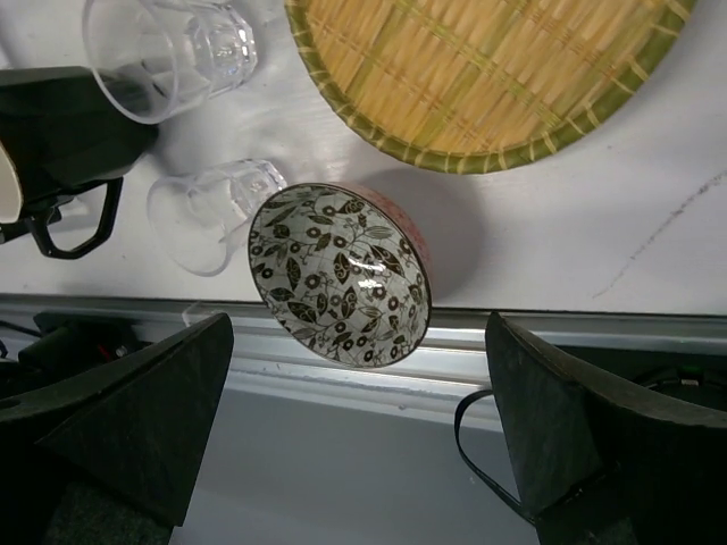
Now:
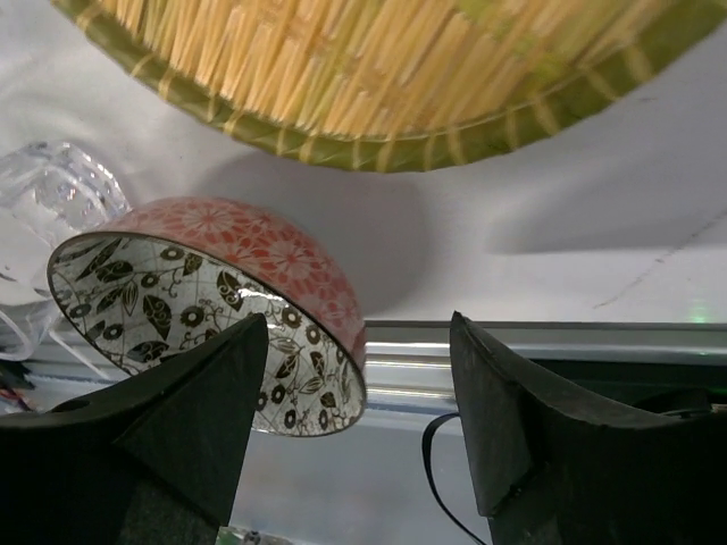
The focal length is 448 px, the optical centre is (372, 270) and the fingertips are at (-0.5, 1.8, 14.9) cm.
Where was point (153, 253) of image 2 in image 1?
[303, 229]
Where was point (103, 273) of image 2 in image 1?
[276, 229]
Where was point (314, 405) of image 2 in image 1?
[387, 346]
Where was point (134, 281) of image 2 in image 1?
[287, 244]
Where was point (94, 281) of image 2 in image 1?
[271, 232]
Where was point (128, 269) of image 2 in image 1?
[287, 234]
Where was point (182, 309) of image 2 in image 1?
[307, 274]
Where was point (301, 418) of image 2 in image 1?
[377, 354]
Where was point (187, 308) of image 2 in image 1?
[311, 275]
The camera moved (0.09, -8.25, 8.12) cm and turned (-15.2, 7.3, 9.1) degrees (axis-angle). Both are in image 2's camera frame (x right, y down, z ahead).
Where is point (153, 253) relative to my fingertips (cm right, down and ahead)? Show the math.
In image 1: (303, 229)
Lens distortion: small
Corrected for the turn = (303, 229) rotated by (15.2, -7.3, -9.1) degrees = (221, 118)
Parallax in y = 118 - 253 = -135 px
Pixels from centre = 118 - 270 = -152 px
Depth = (focal length * move down - pixels from centre * move ahead) / parallax = (448 * (-8.25) - (-152) * 8.12) / (-135) = (-3696 - (-1234.24)) / (-135) = -2461.76 / (-135) = 18.2 cm
Right of the camera = (x - centre x) * depth / focal length = (153 - 372) * 18.2 / 448 = -8.9 cm
Down from the camera = (y - centre y) * depth / focal length = (253 - 270) * 18.2 / 448 = -0.7 cm
Offset = (right, down, depth) - fingertips = (-8.9, -0.7, 18.2) - (-0.5, 1.8, 14.9) = (-8.4, -2.5, 3.3) cm
Would the fingertips close on that exact spot? no
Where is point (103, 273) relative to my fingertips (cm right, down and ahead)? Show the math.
In image 1: (276, 229)
Lens distortion: small
Corrected for the turn = (276, 229) rotated by (15.2, -7.3, -9.1) degrees = (191, 122)
Parallax in y = 122 - 273 = -151 px
Pixels from centre = 122 - 270 = -148 px
Depth = (focal length * move down - pixels from centre * move ahead) / parallax = (448 * (-8.25) - (-148) * 8.12) / (-151) = (-3696 - (-1201.76)) / (-151) = -2494.24 / (-151) = 16.5 cm
Right of the camera = (x - centre x) * depth / focal length = (103 - 372) * 16.5 / 448 = -9.9 cm
Down from the camera = (y - centre y) * depth / focal length = (273 - 270) * 16.5 / 448 = 0.1 cm
Offset = (right, down, depth) - fingertips = (-9.9, 0.1, 16.5) - (-0.5, 1.8, 14.9) = (-9.4, -1.7, 1.6) cm
Would the fingertips close on that exact spot? no
